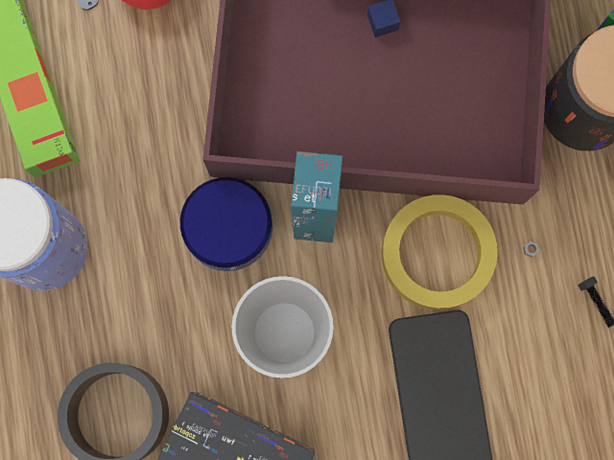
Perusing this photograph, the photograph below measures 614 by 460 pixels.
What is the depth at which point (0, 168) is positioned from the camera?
3.487 feet

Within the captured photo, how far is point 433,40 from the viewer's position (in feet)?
3.539

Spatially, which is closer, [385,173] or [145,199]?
[385,173]

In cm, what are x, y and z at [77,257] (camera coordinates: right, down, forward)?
(-20.9, 2.5, 100.9)

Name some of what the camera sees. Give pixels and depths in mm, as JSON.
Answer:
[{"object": "cup", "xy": [282, 327], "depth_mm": 1035}, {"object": "box", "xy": [316, 195], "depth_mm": 876}]

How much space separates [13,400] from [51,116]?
0.266m

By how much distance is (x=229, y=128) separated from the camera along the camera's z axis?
1065mm

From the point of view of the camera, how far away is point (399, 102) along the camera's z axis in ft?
3.508

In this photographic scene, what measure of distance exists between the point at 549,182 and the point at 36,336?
50.6 centimetres

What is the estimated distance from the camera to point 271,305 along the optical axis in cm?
103.3

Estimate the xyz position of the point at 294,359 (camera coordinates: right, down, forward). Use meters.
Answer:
(-0.012, 0.121, 1.030)

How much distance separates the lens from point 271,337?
1034 millimetres

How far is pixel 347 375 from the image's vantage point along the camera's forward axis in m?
1.032

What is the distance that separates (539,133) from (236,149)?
11.21 inches

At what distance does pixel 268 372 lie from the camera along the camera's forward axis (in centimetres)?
94.7

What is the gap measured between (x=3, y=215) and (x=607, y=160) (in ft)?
1.843

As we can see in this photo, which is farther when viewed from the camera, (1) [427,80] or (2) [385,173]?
(1) [427,80]

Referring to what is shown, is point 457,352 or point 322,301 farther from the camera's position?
point 457,352
